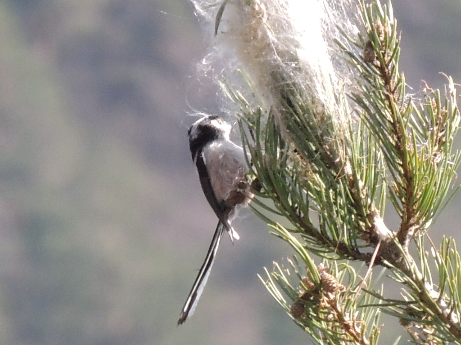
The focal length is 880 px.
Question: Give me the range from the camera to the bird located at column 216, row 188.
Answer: 56.6 centimetres.

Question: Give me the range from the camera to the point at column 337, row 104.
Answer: 39.1 centimetres.

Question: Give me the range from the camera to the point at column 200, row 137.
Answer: 59.3 centimetres.

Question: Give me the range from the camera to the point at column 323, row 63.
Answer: 39.5 centimetres.

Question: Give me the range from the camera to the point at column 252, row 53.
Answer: 40.6 centimetres.

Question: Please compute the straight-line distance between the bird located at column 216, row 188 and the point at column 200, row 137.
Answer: 4.5 centimetres.

